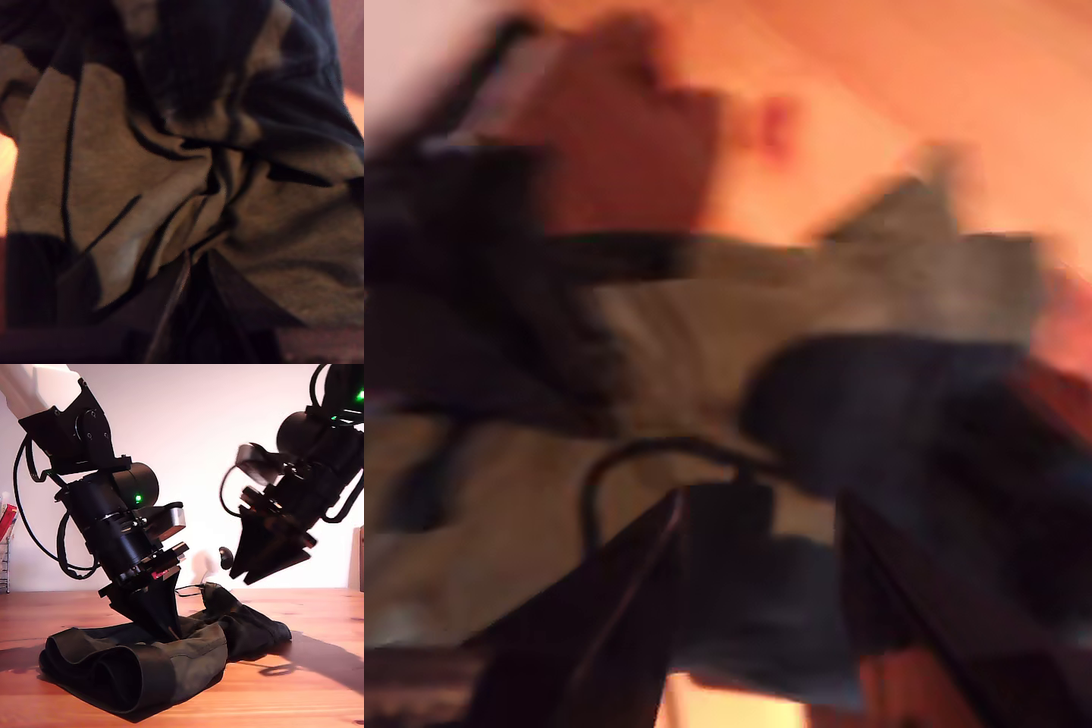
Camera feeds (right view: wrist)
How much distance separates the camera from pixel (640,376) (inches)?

approximately 9 inches

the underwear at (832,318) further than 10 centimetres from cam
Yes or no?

yes

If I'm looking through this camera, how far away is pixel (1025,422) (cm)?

approximately 19 centimetres

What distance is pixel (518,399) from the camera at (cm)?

approximately 19 centimetres

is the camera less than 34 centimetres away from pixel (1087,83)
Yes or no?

yes

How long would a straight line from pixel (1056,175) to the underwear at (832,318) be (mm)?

approximately 79 millimetres

